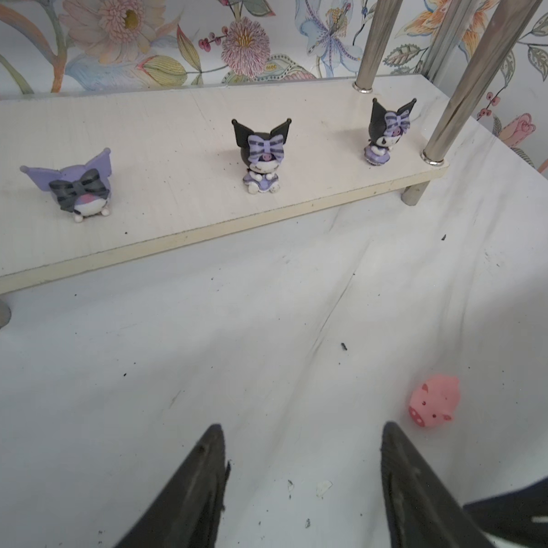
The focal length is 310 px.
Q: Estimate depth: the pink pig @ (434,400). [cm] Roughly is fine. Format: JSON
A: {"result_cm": 26}
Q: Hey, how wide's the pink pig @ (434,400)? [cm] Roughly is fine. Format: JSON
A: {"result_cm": 4}
